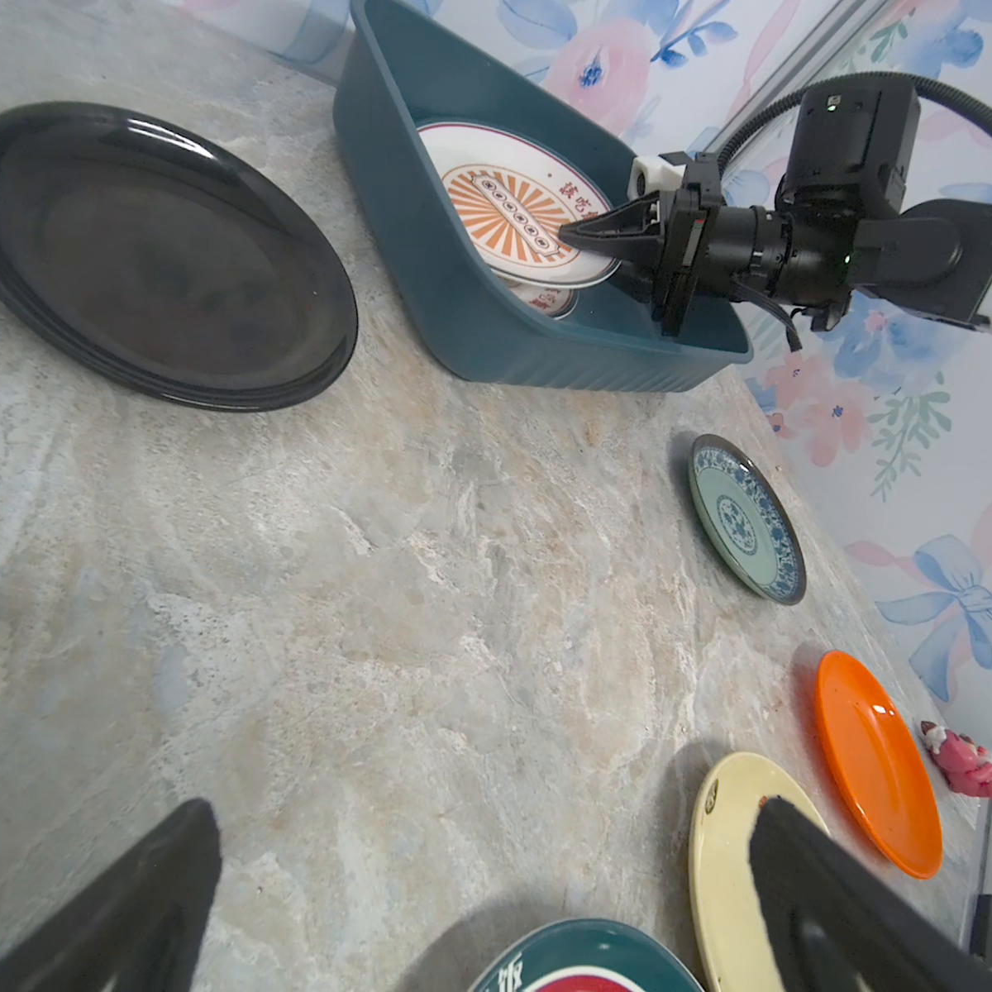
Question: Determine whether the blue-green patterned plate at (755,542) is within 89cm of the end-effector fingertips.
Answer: yes

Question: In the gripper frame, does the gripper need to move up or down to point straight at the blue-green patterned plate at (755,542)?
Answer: down

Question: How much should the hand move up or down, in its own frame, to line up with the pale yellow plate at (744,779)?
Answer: down by 18.8cm

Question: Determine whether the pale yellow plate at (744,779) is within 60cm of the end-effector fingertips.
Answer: yes

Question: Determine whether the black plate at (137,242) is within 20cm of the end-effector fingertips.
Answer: no

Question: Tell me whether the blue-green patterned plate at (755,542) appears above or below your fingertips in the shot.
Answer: above

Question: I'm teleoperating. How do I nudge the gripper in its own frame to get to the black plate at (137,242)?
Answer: left by 15.4cm, then up by 7.5cm, then forward by 20.0cm

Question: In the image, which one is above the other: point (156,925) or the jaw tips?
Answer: the jaw tips

